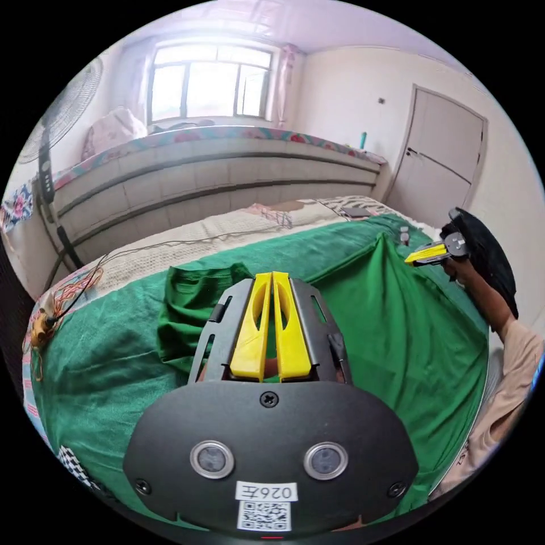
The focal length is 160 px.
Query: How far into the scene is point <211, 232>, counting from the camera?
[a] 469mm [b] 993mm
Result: a
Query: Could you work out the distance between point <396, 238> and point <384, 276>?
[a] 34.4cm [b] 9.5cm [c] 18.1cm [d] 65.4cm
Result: a
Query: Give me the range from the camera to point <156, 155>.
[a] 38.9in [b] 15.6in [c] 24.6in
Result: c
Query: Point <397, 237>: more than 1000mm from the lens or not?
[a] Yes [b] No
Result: b
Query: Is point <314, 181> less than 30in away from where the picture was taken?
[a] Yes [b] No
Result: b
